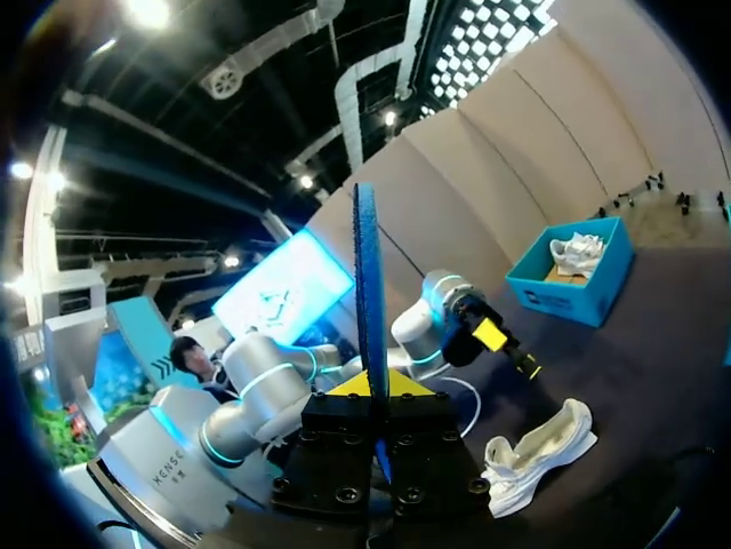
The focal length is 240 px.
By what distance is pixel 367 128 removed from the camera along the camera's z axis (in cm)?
529.8

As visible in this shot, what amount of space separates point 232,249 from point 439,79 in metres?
6.41

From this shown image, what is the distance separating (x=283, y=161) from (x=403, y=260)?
4784 millimetres

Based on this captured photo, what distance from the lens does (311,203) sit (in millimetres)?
5775

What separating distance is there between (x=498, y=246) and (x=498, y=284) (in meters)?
0.33

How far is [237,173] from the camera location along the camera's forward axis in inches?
165.01

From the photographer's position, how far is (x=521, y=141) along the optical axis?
5.580 feet

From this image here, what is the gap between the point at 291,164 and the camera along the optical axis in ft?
16.88

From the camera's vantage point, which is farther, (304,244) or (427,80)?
(427,80)

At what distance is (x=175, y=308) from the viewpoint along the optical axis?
4355 mm

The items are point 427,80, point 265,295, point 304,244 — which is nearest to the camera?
point 265,295

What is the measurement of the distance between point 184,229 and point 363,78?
5.18 metres

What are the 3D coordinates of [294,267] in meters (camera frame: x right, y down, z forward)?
(-0.693, -0.115, 1.820)

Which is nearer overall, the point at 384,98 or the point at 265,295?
the point at 265,295

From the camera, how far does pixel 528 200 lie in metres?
1.93

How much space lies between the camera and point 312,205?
18.989 feet

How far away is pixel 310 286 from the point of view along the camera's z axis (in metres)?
1.85

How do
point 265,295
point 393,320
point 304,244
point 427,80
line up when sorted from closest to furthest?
1. point 265,295
2. point 304,244
3. point 393,320
4. point 427,80

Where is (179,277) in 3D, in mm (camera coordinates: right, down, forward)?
(-5099, -107, 4504)

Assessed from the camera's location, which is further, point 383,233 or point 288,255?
point 383,233

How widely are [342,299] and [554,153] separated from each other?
242.3 cm

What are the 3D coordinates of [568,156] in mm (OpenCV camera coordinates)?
(1782, -1197, 1541)

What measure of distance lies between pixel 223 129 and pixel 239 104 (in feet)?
1.82
